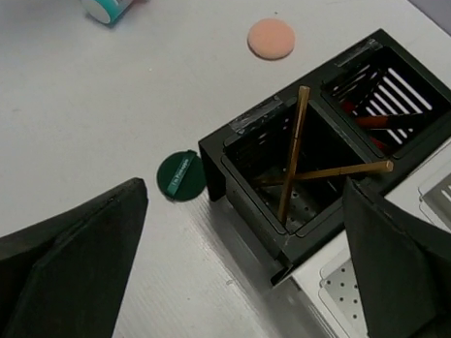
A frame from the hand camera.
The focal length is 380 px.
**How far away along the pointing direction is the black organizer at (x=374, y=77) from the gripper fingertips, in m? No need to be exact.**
Roughly 0.18 meters

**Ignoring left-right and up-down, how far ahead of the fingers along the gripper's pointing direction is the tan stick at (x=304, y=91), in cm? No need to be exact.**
Roughly 13 centimeters

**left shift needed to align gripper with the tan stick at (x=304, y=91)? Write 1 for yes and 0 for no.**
0

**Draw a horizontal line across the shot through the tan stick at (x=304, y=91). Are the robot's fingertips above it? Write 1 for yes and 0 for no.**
0

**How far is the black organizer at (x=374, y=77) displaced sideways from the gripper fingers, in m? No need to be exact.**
Right 0.11 meters

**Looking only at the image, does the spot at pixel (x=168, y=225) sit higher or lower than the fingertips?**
Lower

